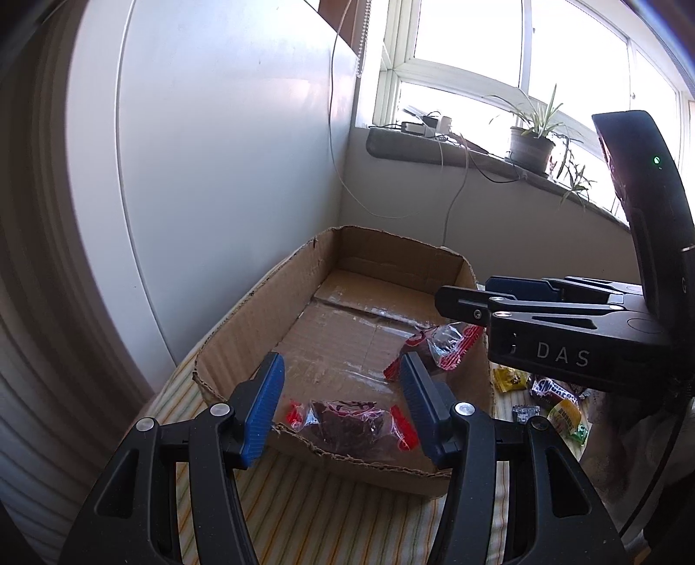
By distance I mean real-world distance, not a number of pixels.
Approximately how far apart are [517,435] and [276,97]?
36.4 cm

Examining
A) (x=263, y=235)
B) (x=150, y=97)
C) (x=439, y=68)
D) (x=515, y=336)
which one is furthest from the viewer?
(x=439, y=68)

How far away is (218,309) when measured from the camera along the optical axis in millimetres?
272

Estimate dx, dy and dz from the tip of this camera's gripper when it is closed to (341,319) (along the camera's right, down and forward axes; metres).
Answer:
(0.000, -0.003, 0.138)

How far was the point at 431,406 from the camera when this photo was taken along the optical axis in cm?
7.6

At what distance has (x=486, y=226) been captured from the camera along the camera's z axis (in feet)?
2.053

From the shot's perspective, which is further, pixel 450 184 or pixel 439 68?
pixel 439 68

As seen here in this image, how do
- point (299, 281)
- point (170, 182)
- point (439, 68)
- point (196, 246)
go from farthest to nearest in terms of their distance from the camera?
point (439, 68), point (299, 281), point (196, 246), point (170, 182)

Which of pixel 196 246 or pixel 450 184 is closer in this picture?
pixel 196 246

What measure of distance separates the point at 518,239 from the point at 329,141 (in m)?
0.553

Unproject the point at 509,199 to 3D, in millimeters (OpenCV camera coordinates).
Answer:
(439, -231, 572)

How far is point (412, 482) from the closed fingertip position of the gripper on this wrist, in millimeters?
75

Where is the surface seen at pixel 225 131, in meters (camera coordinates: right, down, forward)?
(-0.108, -0.144, 0.199)

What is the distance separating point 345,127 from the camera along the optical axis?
560 mm

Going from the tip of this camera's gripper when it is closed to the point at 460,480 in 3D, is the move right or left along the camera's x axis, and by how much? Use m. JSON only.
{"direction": "right", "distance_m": 0.028}

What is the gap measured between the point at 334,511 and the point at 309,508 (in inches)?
0.59

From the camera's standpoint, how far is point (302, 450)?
4.42 inches

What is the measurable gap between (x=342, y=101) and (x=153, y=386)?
603 mm

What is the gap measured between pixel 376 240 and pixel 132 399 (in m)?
0.310

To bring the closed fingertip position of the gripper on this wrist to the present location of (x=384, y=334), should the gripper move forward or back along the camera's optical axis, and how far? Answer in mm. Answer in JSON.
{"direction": "forward", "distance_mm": 126}

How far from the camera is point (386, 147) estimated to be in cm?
60.4

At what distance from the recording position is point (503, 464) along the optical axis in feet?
0.471

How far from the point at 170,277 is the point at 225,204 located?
9.4cm

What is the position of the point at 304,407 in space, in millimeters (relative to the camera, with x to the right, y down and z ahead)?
(-22, 71, 147)

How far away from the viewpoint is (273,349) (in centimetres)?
22.3

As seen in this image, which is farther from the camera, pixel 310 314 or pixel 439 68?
pixel 439 68

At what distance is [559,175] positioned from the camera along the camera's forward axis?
1.498ft
